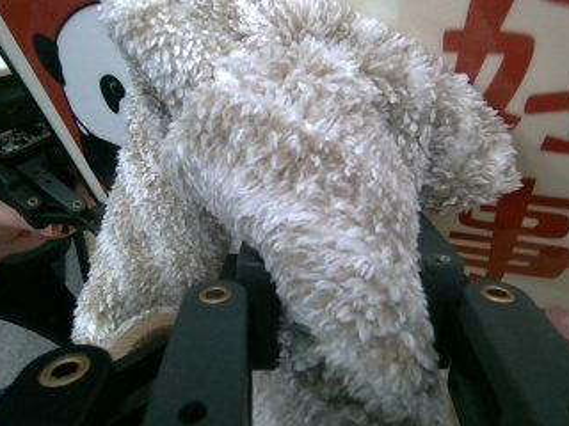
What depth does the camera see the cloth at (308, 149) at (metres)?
0.076 m, roughly.
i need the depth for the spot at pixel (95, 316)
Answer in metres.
Maybe 0.105 m.
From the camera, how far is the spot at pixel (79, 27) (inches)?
It's roughly 6.0 in from the lens.
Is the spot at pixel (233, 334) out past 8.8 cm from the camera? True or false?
False.
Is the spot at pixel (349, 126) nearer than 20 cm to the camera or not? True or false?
True.
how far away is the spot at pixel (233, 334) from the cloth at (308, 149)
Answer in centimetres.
Around 3.7 cm.
